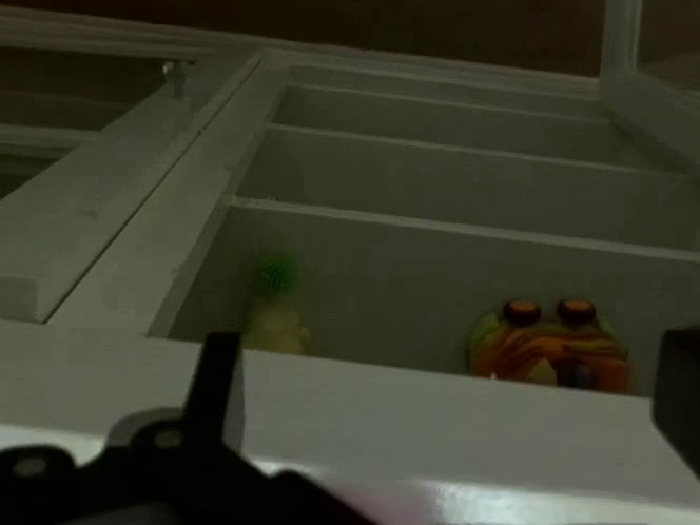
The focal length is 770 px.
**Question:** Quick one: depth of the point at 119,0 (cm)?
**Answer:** 120.9

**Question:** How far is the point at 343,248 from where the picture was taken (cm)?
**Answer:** 61.5

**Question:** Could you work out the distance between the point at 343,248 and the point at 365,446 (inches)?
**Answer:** 15.2

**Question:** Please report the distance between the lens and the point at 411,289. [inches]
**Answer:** 24.7

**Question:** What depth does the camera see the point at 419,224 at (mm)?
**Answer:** 617

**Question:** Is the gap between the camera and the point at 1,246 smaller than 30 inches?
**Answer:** yes

